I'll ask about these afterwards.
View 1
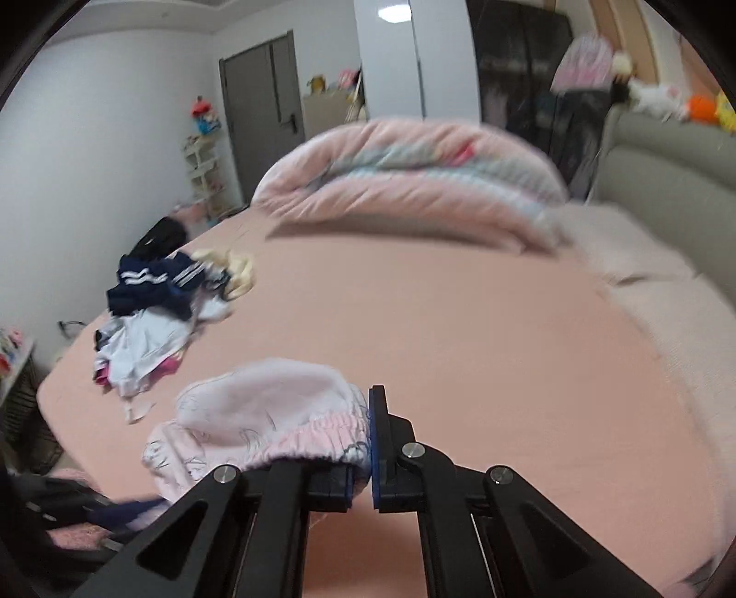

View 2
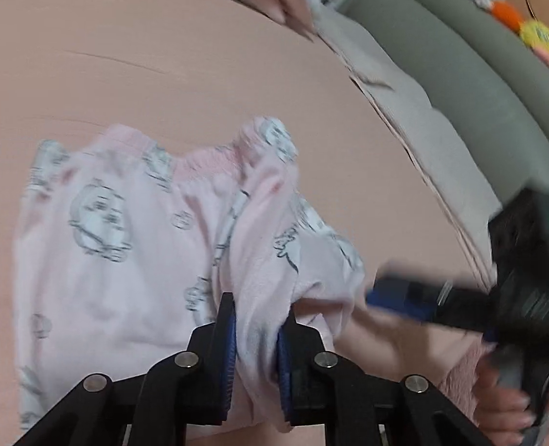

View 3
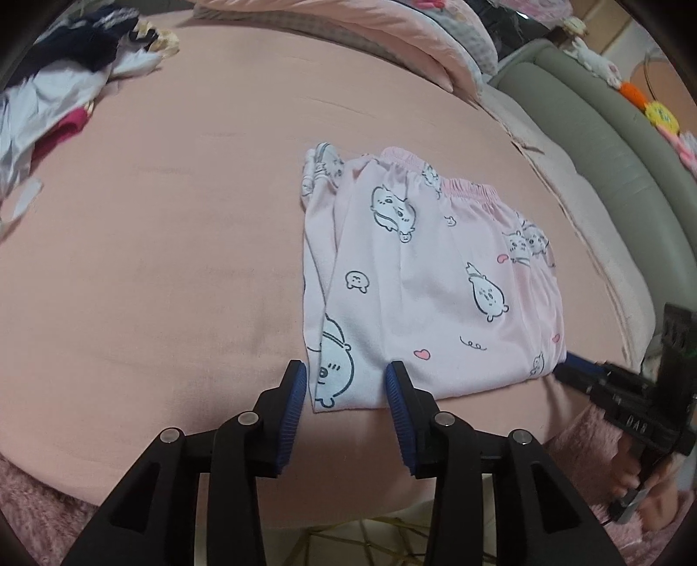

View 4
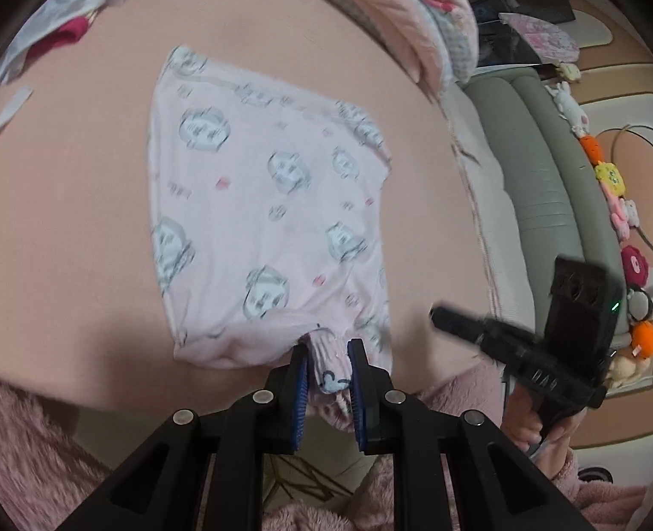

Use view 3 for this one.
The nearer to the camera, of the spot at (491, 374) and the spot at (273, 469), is the spot at (273, 469).
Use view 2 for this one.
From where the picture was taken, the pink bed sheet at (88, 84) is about 20.9 cm away.
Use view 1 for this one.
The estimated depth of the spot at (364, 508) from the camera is 25.0 cm.
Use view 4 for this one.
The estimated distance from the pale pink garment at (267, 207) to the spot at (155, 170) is 9.5 cm.
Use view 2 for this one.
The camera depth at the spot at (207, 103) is 29.0 cm.
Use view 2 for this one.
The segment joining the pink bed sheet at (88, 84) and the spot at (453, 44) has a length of 133.0 cm.
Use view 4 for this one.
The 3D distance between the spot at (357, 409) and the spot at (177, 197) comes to 17.2 cm.
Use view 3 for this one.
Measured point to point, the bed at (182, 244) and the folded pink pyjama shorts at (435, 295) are 16.0 cm apart.
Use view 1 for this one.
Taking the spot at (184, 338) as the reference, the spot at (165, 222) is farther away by 116.0 cm.
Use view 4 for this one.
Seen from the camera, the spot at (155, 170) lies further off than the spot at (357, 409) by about 8.0 cm.
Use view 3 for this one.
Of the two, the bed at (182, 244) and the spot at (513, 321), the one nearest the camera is the bed at (182, 244).
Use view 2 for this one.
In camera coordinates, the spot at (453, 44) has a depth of 92.6 cm.
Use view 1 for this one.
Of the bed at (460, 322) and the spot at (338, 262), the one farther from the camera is the spot at (338, 262).
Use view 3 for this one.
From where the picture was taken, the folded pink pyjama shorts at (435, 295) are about 16.2 cm away.
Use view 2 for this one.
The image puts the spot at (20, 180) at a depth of 14.1 cm.
